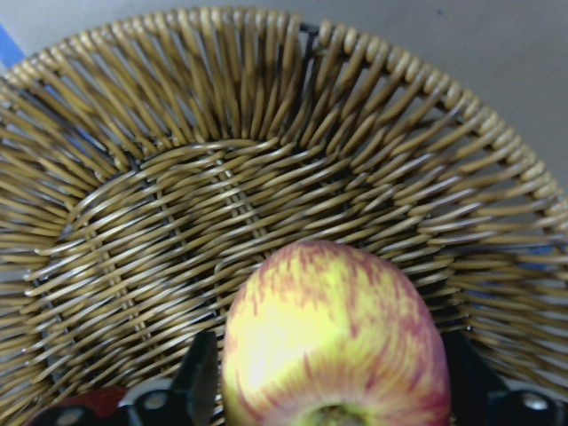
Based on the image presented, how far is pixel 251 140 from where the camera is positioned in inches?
6.51

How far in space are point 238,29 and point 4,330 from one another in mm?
157

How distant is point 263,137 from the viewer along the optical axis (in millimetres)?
164

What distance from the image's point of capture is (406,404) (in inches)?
4.22

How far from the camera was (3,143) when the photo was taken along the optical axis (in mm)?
142

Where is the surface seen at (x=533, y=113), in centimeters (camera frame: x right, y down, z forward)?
(9.0, -3.7, 15.3)

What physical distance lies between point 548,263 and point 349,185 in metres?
0.08

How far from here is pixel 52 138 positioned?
0.15 metres

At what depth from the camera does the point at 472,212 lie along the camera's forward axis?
6.02 inches

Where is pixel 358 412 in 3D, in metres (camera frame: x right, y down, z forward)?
(0.018, 0.053, 0.109)

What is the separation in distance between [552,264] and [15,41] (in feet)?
0.72

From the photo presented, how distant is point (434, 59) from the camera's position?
15.1cm

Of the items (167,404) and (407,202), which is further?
(407,202)

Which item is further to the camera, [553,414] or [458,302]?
[458,302]

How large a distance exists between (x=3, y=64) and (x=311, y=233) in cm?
14.1

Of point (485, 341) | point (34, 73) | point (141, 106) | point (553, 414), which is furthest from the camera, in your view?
point (485, 341)

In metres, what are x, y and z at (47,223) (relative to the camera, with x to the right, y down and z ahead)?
(-0.100, 0.004, 0.169)

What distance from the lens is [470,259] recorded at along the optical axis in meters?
0.16

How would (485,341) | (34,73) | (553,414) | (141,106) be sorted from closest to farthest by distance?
1. (553,414)
2. (34,73)
3. (141,106)
4. (485,341)

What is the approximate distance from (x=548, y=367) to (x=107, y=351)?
0.593 feet

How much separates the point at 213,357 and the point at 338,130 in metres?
0.09

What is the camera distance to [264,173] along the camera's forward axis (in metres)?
0.17

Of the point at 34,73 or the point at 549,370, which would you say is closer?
the point at 34,73
